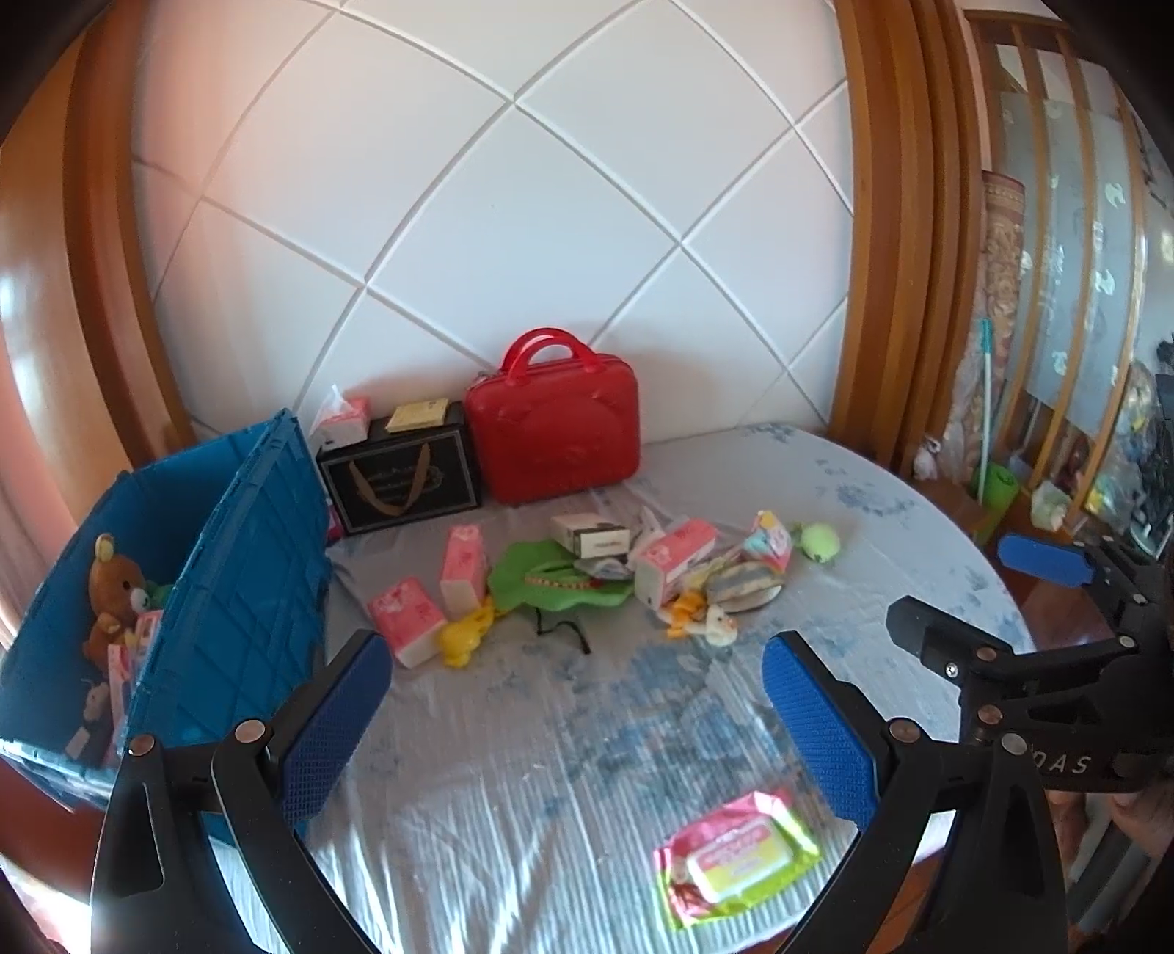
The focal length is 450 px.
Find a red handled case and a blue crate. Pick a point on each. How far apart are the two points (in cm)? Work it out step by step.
Red handled case: at (556, 428), depth ≈ 74.6 cm
Blue crate: at (226, 518), depth ≈ 36.4 cm
Difference across the image ≈ 35.8 cm
Depth difference = 74.6 - 36.4 = 38.2 cm
Distance = √(difference across the image² + depth difference²) = √(35.8² + 38.2²) = 52.4 cm
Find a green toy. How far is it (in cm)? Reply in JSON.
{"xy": [817, 541], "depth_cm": 65.0}
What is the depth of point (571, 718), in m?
0.496
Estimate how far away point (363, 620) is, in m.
0.620
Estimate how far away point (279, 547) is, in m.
0.451
